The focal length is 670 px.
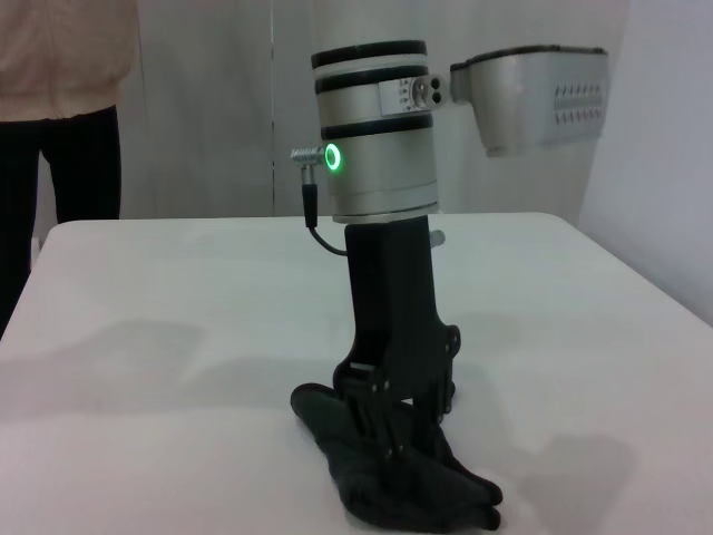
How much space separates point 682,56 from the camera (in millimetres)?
693

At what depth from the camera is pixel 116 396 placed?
18.00 inches

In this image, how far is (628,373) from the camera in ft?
1.77

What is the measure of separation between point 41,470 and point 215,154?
1.59 m

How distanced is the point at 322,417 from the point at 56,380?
7.53 inches

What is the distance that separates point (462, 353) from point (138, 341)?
25.3cm

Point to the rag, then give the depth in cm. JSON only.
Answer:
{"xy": [407, 485], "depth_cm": 37.3}

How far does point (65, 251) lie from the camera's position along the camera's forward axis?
0.65 m

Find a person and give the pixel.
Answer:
[61, 112]

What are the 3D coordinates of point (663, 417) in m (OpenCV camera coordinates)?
(0.216, 0.107, 0.492)

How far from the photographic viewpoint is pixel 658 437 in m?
0.47

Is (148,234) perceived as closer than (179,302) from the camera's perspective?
No

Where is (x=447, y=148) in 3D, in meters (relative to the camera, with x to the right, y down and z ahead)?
(0.198, -0.287, 1.601)

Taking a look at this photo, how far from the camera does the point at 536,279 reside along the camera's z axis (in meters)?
0.69

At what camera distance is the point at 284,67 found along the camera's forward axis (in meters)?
1.83

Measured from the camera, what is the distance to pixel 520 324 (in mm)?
597

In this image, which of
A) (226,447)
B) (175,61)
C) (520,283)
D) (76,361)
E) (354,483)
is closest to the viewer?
(354,483)

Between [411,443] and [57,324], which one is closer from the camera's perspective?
[411,443]

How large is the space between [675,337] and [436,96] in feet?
1.31
